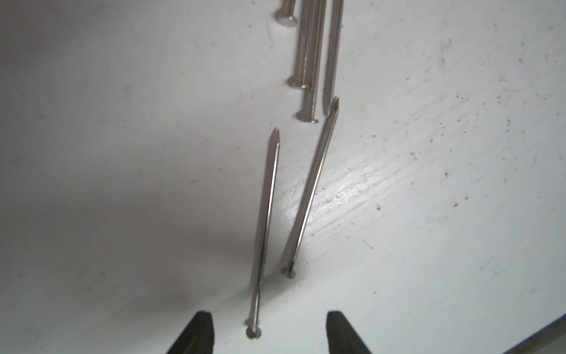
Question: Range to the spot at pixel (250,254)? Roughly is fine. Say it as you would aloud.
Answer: one hundred seven millimetres

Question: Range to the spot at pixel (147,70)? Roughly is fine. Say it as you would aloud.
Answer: eighty-five millimetres

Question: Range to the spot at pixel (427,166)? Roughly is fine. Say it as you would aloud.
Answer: one hundred eighteen millimetres

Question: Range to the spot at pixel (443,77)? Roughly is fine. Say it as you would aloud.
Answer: one hundred eleven millimetres

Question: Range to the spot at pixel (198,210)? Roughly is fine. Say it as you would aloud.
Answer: ninety-eight millimetres

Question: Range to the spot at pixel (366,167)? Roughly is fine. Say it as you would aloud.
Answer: one hundred eleven millimetres

